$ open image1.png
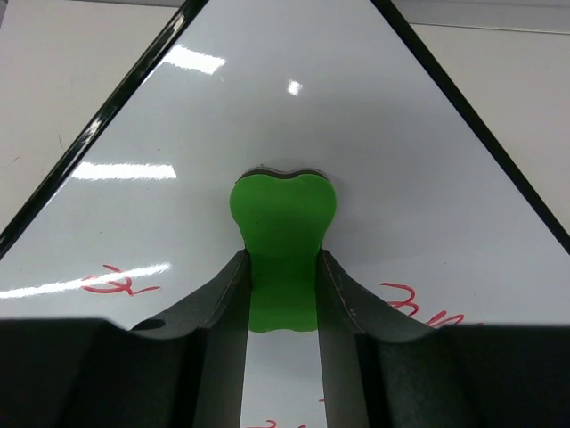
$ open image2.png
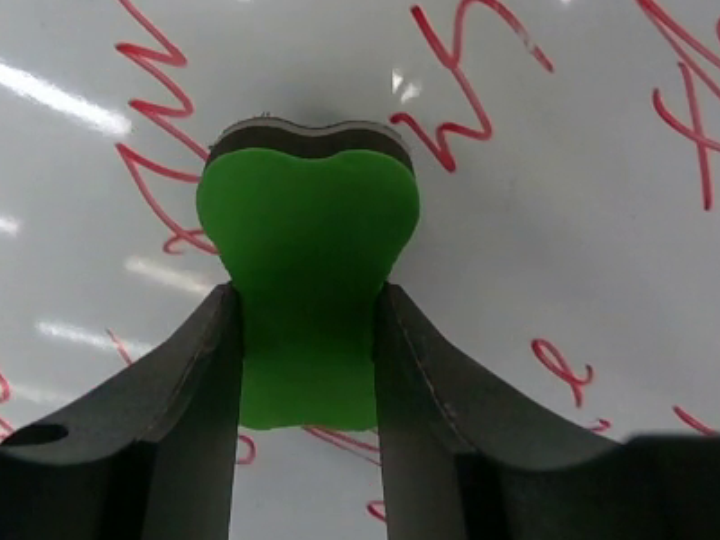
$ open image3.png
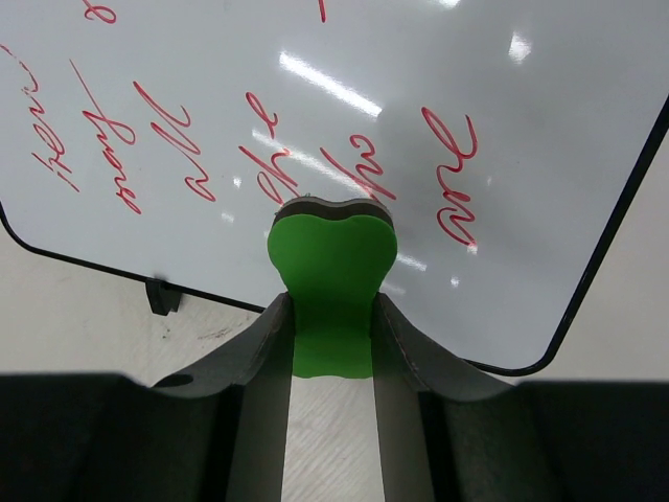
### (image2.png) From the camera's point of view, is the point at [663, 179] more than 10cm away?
yes

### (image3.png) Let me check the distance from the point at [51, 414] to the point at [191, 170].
24.2cm

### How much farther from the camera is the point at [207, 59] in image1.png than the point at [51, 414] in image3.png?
9.2cm

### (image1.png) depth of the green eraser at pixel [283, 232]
14.1cm

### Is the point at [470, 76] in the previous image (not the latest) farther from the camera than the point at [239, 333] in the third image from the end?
yes

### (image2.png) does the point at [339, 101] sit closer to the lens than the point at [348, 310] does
no

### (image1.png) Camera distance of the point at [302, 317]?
15.6cm

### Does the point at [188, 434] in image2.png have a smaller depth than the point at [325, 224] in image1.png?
yes

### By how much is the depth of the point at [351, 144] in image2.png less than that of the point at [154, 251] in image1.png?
2.0cm

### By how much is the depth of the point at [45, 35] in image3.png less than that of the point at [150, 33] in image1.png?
14.5cm

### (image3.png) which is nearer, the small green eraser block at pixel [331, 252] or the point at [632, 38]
the small green eraser block at pixel [331, 252]

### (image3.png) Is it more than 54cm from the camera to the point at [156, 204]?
no

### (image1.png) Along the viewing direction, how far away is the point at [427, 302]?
17.6cm

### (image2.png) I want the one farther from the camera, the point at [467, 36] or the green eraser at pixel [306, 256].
the point at [467, 36]

